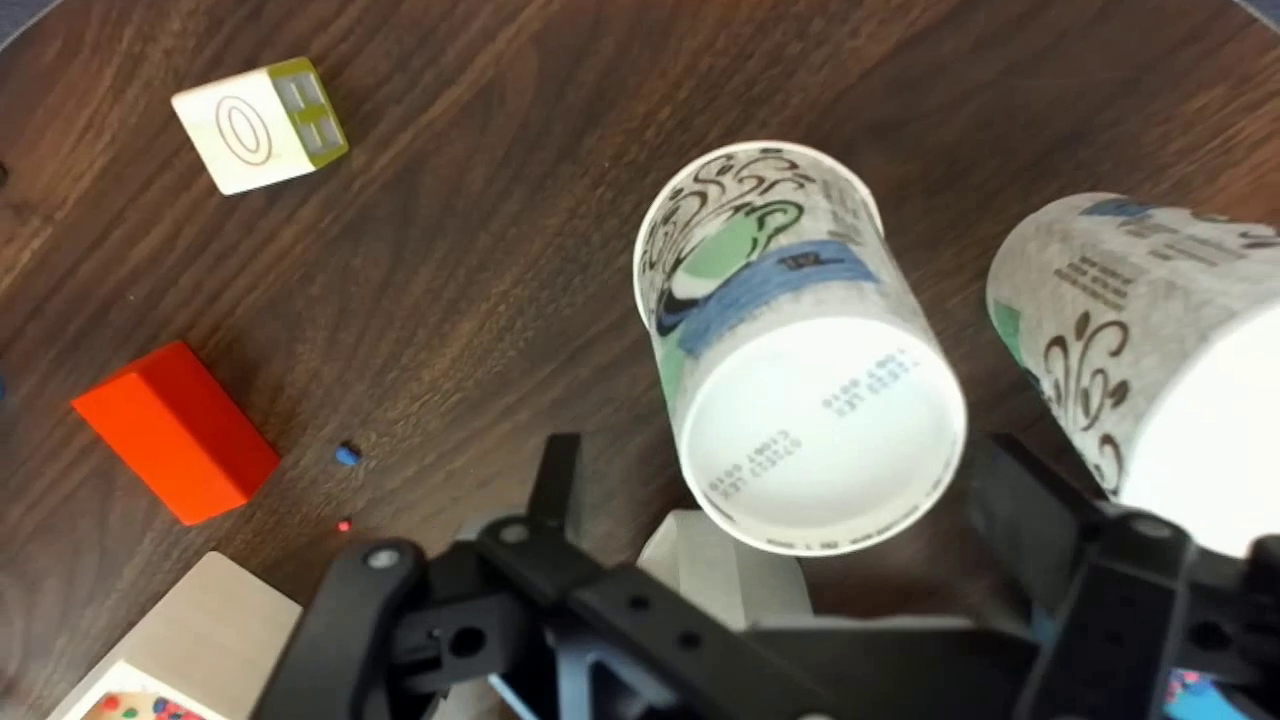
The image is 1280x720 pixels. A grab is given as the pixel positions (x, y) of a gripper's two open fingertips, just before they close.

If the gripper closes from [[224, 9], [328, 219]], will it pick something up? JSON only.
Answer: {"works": true}

